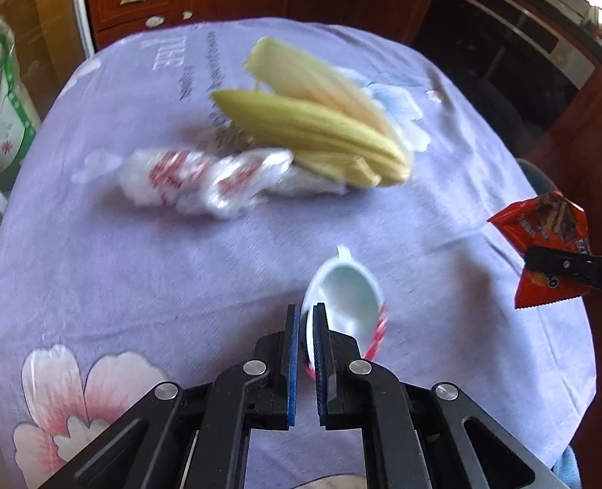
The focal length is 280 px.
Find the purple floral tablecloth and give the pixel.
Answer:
(127, 266)

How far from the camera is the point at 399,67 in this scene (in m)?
0.342

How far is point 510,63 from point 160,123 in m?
2.231

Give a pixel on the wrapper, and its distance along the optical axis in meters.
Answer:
(545, 230), 0.154 meters

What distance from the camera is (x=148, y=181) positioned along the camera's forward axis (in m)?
0.153

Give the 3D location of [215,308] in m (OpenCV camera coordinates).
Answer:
(-0.049, 0.036, 0.153)

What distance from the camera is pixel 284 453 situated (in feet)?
0.398

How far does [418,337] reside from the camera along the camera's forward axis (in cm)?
16.3

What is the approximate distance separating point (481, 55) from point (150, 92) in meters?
2.135

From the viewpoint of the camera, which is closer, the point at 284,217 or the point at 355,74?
the point at 284,217

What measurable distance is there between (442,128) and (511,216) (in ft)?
0.499

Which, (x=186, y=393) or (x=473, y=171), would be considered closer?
(x=186, y=393)

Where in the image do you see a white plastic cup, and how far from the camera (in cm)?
[350,296], 14.0 cm

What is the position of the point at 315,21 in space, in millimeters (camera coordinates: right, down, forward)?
(67, -1103, 1070)

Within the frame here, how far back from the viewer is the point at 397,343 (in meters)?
0.160

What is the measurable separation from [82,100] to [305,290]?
326mm

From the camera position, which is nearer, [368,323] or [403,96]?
[368,323]

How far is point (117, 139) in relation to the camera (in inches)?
7.83

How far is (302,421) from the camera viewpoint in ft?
0.432

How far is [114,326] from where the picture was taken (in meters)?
0.136
